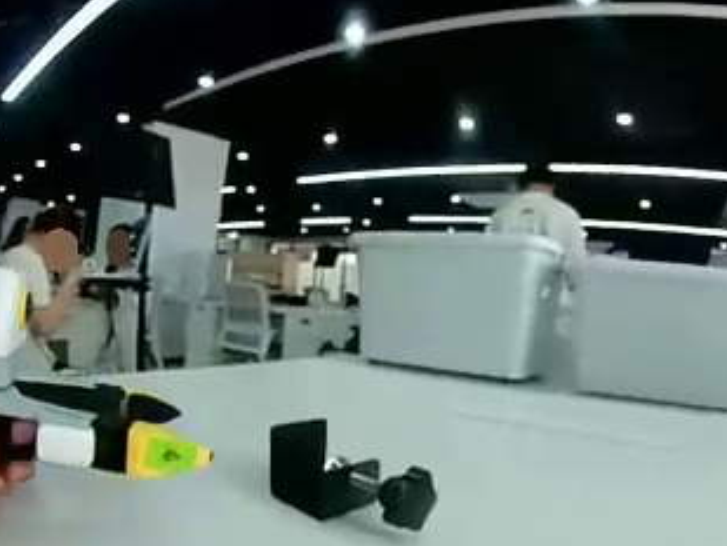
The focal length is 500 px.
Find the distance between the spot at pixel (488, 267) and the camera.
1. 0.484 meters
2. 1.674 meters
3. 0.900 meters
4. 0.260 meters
3
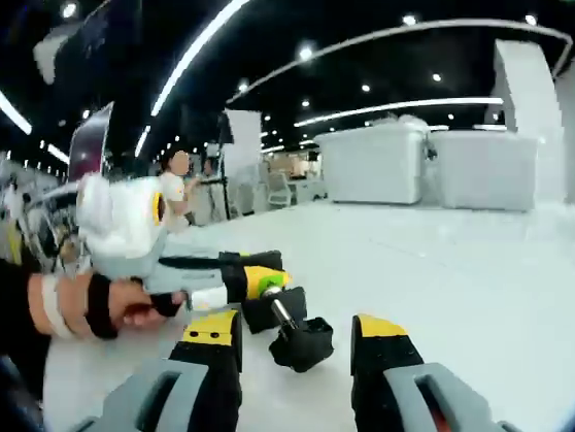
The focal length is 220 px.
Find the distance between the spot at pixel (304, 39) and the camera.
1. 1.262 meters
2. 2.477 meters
2
